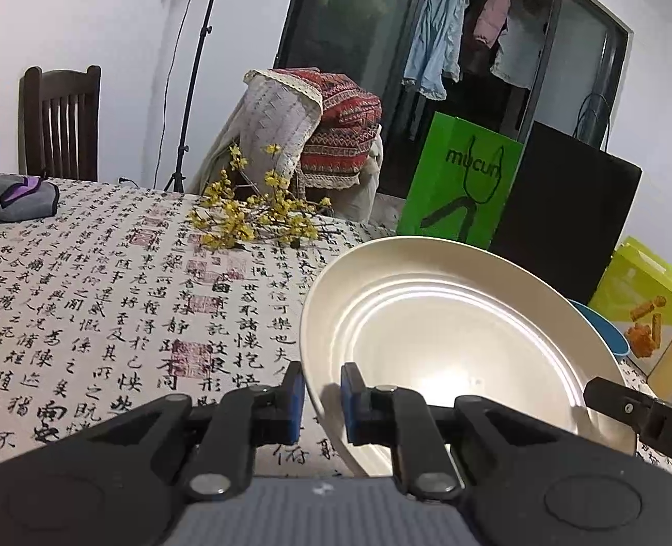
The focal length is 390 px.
(1) Going by depth from the camera, is the spot at [178, 34] the nearer one relative to the spot at [488, 471]?
a. No
b. Yes
Solution: a
(2) the depth at the spot at [171, 261]?
a. 20 in
b. 5 in
c. 10 in
d. 38 in
Solution: a
(3) From the camera, how far is the spot at [400, 117]?
a. 63 in
b. 34 in
c. 114 in
Solution: c
